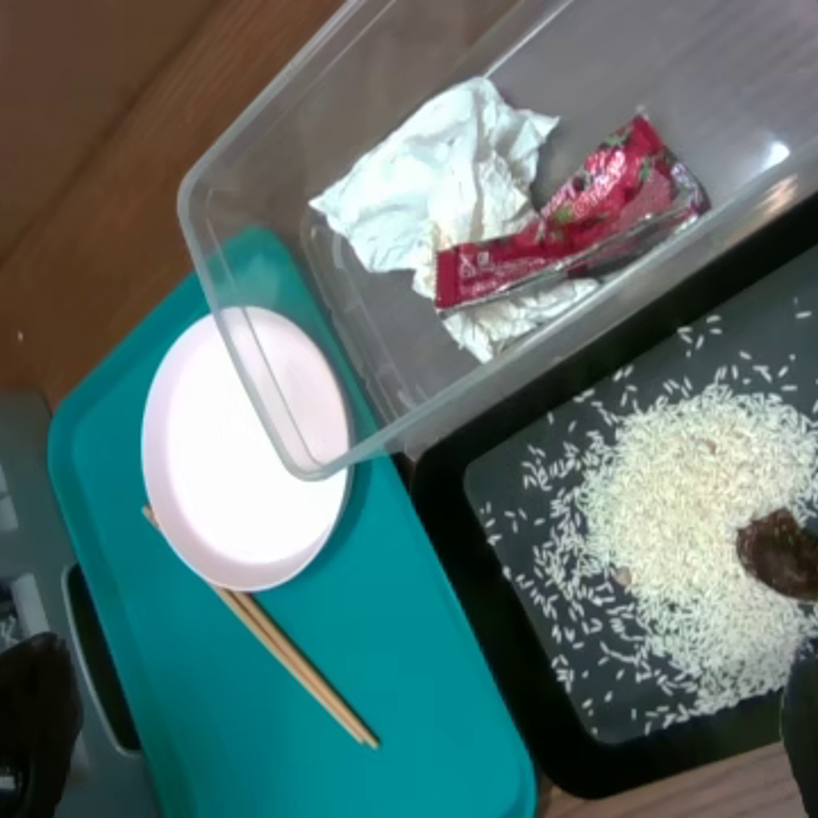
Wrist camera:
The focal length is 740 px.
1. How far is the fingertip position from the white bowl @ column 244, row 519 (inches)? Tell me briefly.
17.0 inches, roughly.
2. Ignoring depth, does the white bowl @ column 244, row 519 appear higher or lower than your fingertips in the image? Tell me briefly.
The white bowl @ column 244, row 519 is higher in the image.
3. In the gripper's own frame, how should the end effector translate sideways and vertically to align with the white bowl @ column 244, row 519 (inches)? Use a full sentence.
It's 5.0 inches left and 8.2 inches down in the gripper's frame.
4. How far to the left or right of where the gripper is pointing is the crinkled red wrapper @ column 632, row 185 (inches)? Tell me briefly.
It's 3.8 inches right.
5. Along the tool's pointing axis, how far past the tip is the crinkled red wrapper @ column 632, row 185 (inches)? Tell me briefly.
11.5 inches forward.
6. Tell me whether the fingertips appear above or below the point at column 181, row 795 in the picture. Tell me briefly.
In the picture, the fingertips are above the point at column 181, row 795.
